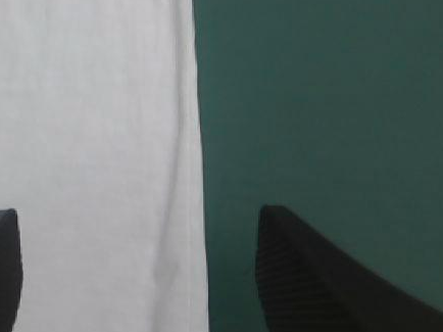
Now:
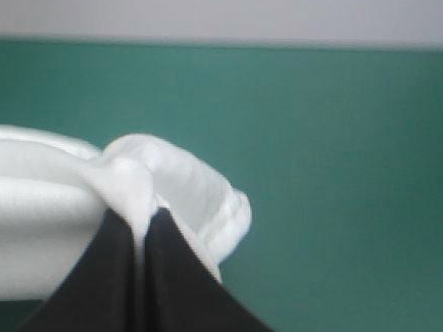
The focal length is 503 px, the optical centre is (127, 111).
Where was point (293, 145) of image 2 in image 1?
out of view
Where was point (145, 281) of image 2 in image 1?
on the gripper
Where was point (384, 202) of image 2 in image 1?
out of view
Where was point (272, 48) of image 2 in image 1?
out of view
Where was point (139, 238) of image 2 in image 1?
moved
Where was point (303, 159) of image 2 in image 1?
out of view
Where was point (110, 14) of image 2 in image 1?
out of view
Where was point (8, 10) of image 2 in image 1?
out of view
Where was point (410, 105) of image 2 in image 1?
out of view
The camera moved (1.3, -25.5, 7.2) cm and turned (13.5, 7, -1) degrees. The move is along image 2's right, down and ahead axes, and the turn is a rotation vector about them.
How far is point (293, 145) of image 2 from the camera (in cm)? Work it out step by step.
Same point in image 1: out of view, so can't triangulate
Estimated depth ≈ 39.8 cm
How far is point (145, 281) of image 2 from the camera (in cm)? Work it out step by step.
Same point in image 1: it moves with the camera, so can't triangulate
Estimated depth ≈ 10.4 cm
